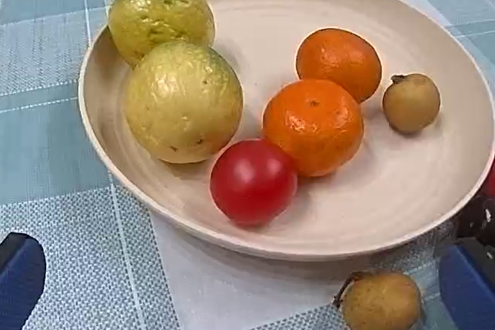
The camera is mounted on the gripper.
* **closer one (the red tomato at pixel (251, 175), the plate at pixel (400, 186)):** The red tomato.
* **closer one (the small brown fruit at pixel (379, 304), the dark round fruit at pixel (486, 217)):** The small brown fruit.
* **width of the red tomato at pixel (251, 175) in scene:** 36 millimeters.
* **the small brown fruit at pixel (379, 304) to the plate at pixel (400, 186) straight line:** 78 millimeters.
